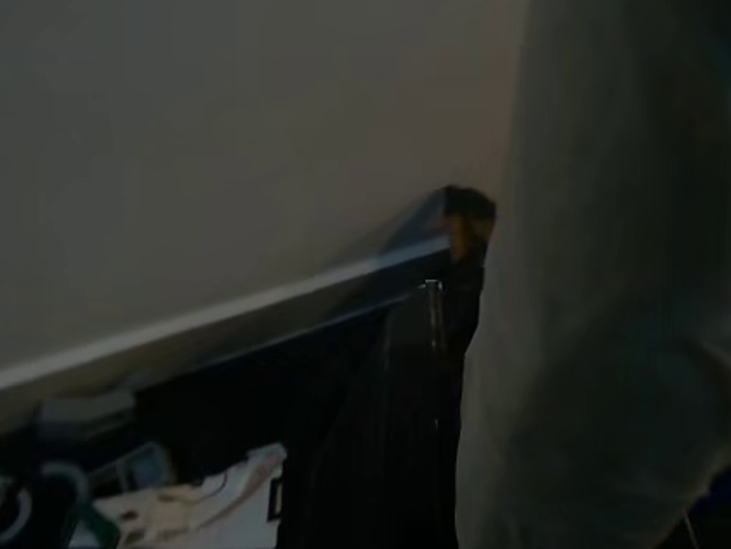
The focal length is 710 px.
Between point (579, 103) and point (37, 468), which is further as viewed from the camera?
point (37, 468)

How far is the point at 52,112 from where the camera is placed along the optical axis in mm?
419

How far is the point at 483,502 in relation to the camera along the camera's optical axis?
60 millimetres

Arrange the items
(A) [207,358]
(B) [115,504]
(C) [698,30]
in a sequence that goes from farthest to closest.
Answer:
(A) [207,358]
(B) [115,504]
(C) [698,30]

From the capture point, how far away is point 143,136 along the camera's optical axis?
18.22 inches

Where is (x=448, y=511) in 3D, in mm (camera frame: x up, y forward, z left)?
(-22, 65, -7)

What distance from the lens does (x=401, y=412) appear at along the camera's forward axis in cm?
7.2

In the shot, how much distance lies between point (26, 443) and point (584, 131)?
2.260ft

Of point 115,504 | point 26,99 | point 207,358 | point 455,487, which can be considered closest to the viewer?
point 455,487

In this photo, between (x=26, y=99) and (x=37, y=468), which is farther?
(x=37, y=468)

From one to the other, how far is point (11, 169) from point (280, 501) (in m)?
0.374

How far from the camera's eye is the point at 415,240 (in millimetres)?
755

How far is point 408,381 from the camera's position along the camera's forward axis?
7.4 cm

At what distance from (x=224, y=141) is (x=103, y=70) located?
0.345 feet

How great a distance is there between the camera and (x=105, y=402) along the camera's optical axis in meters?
0.659

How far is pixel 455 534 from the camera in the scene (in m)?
0.064

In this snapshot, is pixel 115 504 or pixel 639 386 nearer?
pixel 639 386

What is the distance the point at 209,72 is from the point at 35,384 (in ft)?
1.070

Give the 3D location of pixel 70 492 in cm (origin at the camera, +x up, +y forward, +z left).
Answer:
(-18.2, 62.3, 24.8)

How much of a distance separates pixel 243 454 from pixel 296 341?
133 mm

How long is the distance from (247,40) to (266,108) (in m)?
0.062

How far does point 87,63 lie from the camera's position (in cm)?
40.3

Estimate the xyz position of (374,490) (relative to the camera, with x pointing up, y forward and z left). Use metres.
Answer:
(-0.020, 0.067, -0.001)
